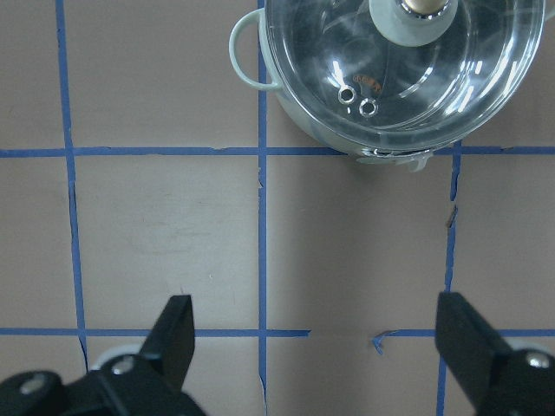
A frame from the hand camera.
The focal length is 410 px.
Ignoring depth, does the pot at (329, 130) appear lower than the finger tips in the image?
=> no
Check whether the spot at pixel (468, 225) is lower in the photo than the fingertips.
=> no
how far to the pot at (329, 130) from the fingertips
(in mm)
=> 231 mm
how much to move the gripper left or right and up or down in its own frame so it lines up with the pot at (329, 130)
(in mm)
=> right 24 mm, up 63 mm
